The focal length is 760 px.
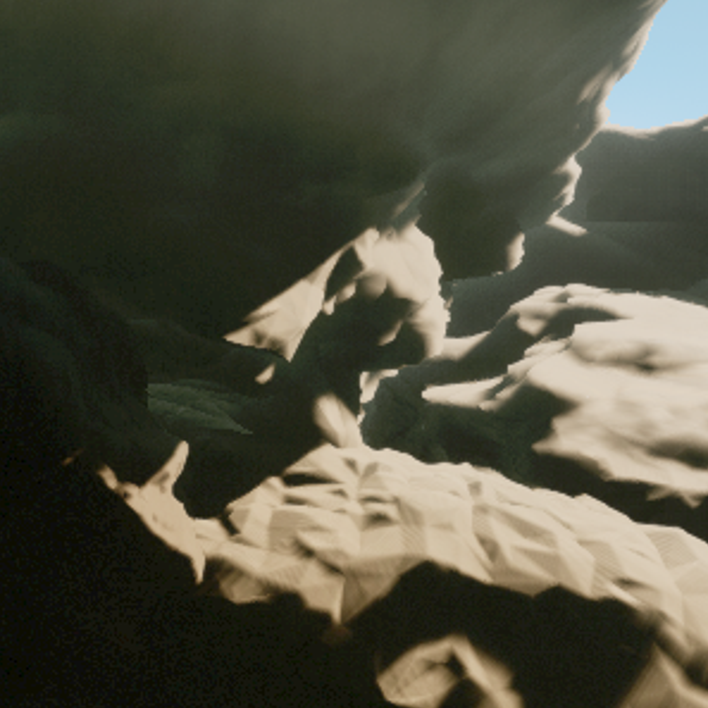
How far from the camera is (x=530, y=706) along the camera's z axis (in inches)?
618

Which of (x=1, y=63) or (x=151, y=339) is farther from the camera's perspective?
(x=1, y=63)

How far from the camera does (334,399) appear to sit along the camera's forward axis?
21.9 m

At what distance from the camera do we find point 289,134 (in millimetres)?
19735

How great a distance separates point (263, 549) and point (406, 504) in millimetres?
3587

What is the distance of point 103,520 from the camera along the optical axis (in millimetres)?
15096

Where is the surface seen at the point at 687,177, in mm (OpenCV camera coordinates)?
(21028, -11426, 54032)

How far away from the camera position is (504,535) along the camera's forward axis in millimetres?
18177

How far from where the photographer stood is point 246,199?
19788 mm

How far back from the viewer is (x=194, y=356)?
18305 mm

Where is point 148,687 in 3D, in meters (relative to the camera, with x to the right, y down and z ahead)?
(-4.44, 7.17, 15.81)

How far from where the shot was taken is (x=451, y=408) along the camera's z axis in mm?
30973

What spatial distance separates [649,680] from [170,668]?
960cm

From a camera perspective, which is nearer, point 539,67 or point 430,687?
point 430,687

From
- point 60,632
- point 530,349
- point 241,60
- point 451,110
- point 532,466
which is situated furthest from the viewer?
point 530,349

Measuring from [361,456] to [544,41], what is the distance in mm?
17503

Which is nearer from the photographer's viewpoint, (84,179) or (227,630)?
(227,630)

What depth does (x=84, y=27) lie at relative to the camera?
69.5ft

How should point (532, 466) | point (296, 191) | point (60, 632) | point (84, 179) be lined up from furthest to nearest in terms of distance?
1. point (532, 466)
2. point (296, 191)
3. point (84, 179)
4. point (60, 632)

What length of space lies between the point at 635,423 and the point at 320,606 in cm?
1205

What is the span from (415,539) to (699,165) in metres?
44.2

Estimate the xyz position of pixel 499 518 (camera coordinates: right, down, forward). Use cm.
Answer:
(323, 387, 1868)

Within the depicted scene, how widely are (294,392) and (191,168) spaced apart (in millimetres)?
6732
